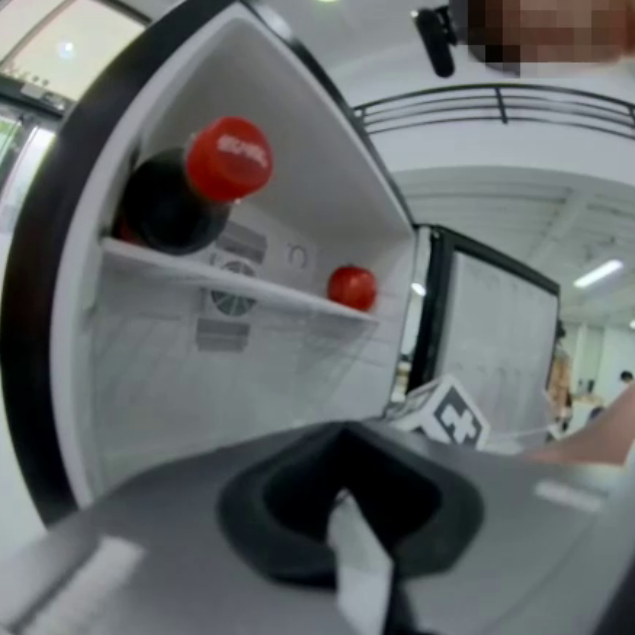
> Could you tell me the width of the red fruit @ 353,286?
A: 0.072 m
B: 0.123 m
A
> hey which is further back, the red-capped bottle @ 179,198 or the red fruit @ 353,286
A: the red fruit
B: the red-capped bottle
A
